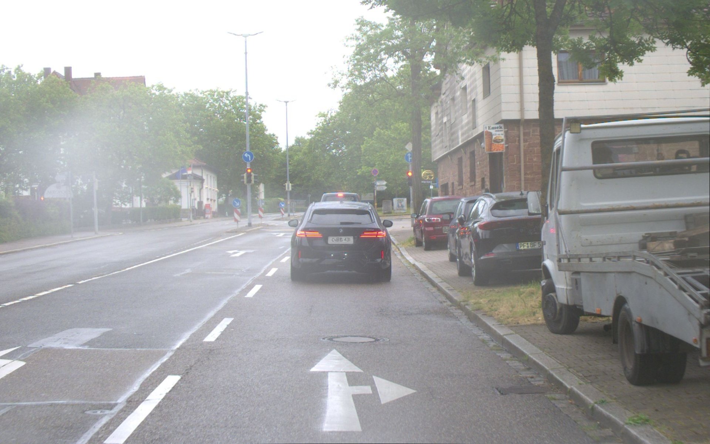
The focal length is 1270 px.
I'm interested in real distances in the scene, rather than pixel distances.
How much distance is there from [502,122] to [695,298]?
108 feet

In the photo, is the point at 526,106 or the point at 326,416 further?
the point at 526,106

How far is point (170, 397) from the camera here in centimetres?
973

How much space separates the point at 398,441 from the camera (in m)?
7.93

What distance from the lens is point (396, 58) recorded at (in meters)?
40.5

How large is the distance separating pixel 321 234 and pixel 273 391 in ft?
42.1

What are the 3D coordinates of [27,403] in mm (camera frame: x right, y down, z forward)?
(-2412, 1369, 9394)

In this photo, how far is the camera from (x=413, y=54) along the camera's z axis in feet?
130

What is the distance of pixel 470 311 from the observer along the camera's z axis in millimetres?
17073

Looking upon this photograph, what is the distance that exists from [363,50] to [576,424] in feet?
107

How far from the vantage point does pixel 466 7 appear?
1791 cm

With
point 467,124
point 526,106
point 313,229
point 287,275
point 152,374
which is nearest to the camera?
point 152,374

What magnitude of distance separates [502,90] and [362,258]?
20165 mm

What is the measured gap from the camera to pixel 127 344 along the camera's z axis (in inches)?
516

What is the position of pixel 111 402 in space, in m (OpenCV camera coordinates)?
(-1.81, 1.38, 9.50)

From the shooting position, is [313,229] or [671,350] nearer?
[671,350]

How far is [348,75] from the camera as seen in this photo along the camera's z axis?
43136 millimetres

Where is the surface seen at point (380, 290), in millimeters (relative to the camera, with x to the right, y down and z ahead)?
(459, 1183, 20644)

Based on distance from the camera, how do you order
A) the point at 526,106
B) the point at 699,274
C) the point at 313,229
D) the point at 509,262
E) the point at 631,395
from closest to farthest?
the point at 699,274 < the point at 631,395 < the point at 509,262 < the point at 313,229 < the point at 526,106

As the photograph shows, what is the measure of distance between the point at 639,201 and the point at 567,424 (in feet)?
13.6

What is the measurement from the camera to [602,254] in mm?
12318

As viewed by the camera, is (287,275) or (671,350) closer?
(671,350)

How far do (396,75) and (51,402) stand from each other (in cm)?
3371
